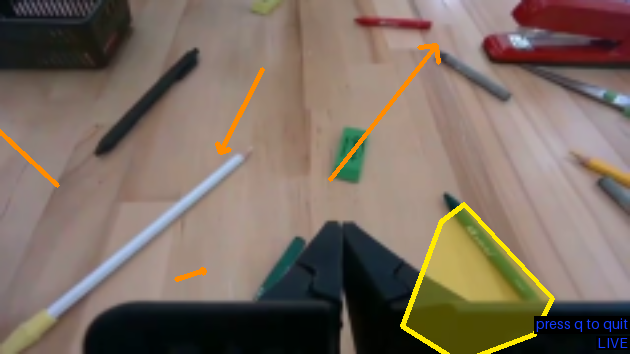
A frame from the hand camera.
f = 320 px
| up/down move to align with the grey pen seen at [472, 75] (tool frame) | 0.041 metres up |
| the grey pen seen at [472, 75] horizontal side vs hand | Right |
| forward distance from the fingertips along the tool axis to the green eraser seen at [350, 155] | 0.139 metres |
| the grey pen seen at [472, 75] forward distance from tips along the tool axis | 0.231 metres |
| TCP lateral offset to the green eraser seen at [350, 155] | 0.019 metres to the right |
